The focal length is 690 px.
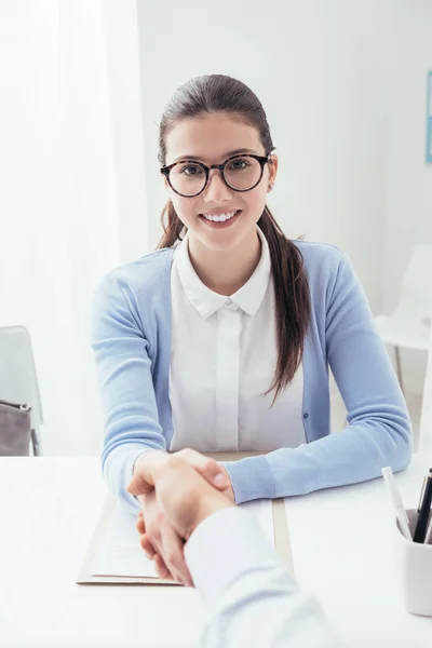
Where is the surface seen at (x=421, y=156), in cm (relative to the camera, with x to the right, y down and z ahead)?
(102, -83, 339)

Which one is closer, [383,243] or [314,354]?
[314,354]

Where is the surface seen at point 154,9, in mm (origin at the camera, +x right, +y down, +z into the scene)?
(-240, -1237, 2703)

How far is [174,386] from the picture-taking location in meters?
1.32

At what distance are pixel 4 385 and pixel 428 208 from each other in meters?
2.42

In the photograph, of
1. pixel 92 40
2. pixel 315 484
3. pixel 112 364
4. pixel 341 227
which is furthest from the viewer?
pixel 341 227

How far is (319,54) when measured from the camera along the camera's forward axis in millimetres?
3098

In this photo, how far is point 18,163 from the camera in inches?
93.0

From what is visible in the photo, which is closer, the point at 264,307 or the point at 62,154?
the point at 264,307

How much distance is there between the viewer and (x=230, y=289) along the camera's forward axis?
1.37 metres

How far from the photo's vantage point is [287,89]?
310 centimetres

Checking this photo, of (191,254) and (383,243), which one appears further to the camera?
(383,243)

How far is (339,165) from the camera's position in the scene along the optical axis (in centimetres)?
330

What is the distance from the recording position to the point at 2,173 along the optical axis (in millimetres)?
2354

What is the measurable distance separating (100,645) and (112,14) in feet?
7.67

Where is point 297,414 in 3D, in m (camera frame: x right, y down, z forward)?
(0.16, 0.18, 1.33)

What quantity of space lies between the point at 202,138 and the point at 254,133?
103mm

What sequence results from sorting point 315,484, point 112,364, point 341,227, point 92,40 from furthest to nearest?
point 341,227 → point 92,40 → point 112,364 → point 315,484

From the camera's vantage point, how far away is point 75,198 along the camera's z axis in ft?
8.23

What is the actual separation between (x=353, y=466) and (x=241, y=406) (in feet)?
1.05

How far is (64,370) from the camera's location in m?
2.57

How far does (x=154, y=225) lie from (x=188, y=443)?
167cm

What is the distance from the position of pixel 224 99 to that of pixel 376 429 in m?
0.62
